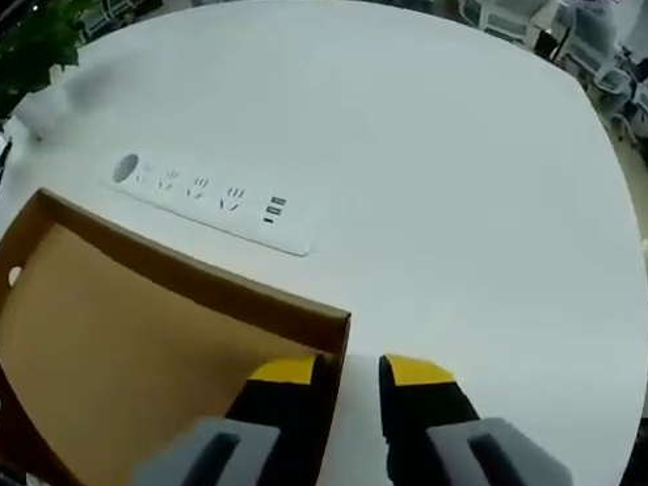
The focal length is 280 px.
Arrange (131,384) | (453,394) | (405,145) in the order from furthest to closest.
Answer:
(405,145) → (131,384) → (453,394)

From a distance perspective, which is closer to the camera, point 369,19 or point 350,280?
point 350,280

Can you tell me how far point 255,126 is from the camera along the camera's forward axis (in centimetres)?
27.6

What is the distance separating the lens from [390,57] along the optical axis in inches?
13.07

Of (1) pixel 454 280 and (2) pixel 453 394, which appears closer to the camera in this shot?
(2) pixel 453 394

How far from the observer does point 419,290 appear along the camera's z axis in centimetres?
20.0

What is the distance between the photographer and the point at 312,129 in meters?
0.270

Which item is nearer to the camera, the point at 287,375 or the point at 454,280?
the point at 287,375

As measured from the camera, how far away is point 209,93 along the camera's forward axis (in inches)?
12.23

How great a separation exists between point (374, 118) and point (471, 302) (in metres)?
0.209

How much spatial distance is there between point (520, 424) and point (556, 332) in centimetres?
8.9

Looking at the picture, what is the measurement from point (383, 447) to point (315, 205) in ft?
0.656

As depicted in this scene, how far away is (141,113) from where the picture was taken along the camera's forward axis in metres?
0.311

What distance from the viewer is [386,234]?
0.722 ft

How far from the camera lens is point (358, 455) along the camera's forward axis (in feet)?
0.501

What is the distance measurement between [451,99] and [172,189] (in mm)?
346

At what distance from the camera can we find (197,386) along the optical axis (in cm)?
14.5

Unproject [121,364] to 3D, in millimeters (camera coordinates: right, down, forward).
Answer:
(-149, 90, 147)

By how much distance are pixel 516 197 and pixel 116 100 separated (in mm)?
621

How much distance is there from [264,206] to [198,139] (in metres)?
0.130

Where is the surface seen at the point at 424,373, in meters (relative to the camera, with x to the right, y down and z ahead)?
(0.037, 0.049, 0.091)

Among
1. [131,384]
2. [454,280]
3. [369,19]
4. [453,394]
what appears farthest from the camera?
[369,19]

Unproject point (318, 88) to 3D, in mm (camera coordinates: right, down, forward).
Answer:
(-9, -188, 300)
